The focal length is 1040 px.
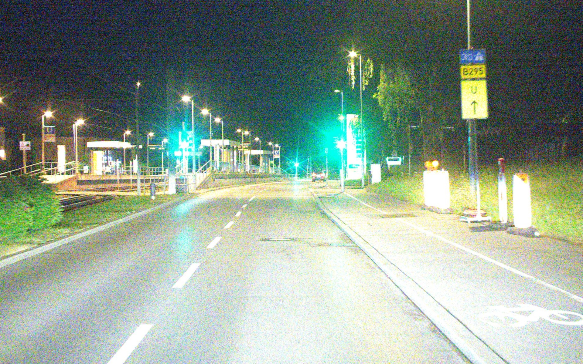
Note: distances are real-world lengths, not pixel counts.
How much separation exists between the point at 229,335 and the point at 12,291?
438 cm

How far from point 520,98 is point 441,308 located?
3380 cm

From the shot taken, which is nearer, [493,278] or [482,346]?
[482,346]

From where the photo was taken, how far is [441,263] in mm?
15580

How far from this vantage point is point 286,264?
54.0ft

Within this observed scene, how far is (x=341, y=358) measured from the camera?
862 cm

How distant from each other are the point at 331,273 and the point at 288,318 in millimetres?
4459

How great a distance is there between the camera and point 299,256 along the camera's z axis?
17.9m

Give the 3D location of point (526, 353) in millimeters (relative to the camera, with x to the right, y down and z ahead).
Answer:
(1866, 1372, 8176)

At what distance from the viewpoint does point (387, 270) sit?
15589mm

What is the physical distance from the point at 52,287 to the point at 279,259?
490cm

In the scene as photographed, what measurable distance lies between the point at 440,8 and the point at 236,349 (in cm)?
3750

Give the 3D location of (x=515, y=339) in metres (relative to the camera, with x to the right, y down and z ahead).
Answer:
(1.94, 1.37, 8.91)

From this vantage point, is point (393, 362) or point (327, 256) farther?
point (327, 256)

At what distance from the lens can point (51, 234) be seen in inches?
835

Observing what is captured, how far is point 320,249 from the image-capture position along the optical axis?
19.6m

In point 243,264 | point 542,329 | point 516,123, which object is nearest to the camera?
point 542,329

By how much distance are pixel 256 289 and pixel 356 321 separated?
2.88 metres

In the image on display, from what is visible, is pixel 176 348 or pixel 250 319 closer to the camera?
pixel 176 348

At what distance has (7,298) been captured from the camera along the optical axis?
39.1 feet

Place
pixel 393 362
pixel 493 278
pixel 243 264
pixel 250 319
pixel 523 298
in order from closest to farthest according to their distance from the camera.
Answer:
pixel 393 362 < pixel 250 319 < pixel 523 298 < pixel 493 278 < pixel 243 264

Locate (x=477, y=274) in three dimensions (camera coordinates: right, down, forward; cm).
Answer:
(251, 128, 1387)

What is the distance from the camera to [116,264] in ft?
52.5
